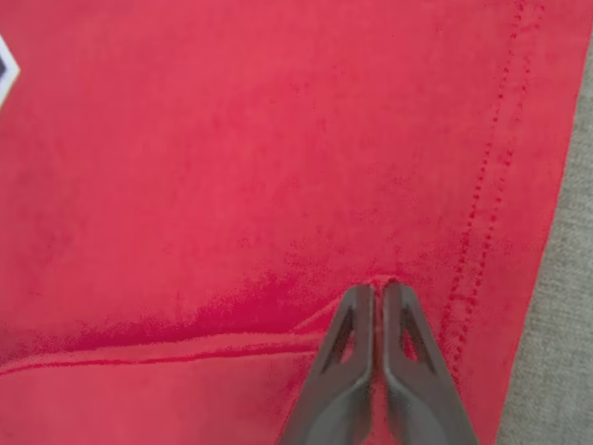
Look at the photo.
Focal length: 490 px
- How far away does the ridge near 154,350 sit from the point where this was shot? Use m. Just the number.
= 0.124
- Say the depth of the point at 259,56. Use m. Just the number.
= 0.137
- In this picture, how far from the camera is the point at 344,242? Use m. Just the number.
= 0.122
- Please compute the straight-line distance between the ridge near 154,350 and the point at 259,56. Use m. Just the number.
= 0.079
